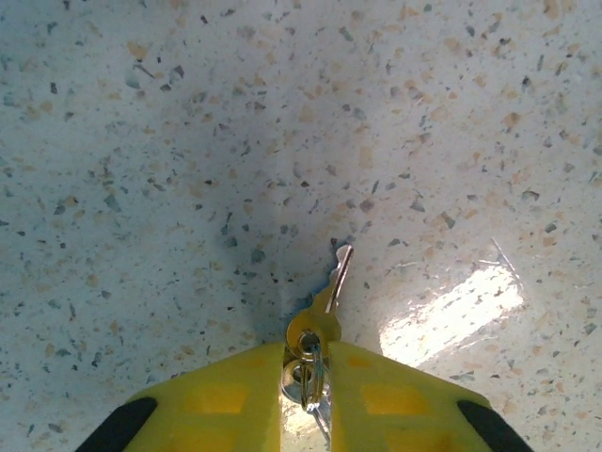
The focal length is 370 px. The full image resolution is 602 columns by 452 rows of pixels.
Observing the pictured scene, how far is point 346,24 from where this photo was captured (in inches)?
3.20

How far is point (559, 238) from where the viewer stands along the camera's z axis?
0.308 feet

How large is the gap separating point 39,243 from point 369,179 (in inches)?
3.12

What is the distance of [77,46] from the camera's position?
0.08 metres

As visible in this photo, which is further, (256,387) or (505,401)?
(505,401)

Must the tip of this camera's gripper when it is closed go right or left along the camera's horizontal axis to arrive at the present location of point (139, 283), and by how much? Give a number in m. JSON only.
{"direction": "left", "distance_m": 0.040}

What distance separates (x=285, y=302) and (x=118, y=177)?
0.05 metres

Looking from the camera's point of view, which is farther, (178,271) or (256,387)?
(178,271)

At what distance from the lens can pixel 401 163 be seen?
0.09 m

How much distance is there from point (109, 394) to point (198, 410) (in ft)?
0.12

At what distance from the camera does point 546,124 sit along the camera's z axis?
0.09m

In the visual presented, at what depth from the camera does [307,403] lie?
0.312 ft

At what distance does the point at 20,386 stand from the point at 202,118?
8.1cm

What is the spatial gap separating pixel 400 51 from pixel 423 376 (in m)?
0.07

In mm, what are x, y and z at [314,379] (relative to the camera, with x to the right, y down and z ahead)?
(3, 39, 93)

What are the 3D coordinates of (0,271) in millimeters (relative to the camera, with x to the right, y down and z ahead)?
(-71, 11, 86)

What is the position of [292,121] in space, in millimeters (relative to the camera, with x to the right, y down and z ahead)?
(-2, -24, 84)

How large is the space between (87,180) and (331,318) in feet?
0.22

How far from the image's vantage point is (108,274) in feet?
0.29

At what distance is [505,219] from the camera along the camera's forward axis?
9.2 centimetres

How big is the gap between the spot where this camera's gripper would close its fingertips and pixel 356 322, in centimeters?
1.6

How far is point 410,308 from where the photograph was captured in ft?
0.31

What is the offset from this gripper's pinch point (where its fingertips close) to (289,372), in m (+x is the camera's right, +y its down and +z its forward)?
(-0.004, 0.004, 0.001)
